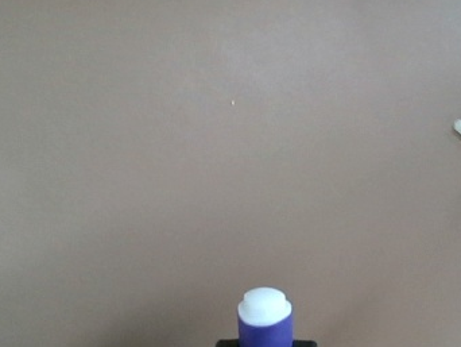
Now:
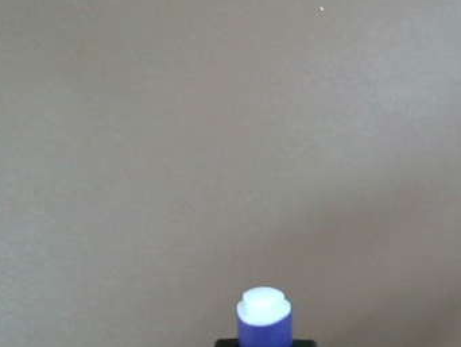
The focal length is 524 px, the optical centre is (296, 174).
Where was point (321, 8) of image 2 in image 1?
[231, 101]
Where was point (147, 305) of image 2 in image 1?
out of view
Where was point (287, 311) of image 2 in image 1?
moved
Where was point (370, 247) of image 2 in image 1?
hidden
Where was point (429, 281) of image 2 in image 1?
[298, 322]
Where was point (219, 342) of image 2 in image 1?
on the gripper
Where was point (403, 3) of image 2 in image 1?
[295, 93]
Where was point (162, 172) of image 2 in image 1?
[104, 252]
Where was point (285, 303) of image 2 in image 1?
moved
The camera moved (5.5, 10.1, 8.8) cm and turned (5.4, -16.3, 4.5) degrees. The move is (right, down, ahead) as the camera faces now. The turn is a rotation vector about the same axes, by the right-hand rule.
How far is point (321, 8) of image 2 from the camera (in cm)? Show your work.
Same point in image 1: (231, 101)
Lens distortion: small
Without the rotation = (231, 101) rotated by (-5.4, 16.3, -4.5) degrees = (377, 150)
Parallax in y = 150 - 8 = 142 px
Pixels from centre = 150 - 174 = -24 px
Depth = (focal length * move down - pixels from centre * move ahead) / parallax = (524 * 10.1 - (-24) * 8.8) / 142 = (5292.4 - (-211.2)) / 142 = 5503.6 / 142 = 38.8 cm
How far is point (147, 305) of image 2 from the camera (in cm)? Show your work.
Same point in image 1: out of view, so can't triangulate
Estimated depth ~ 28.1 cm
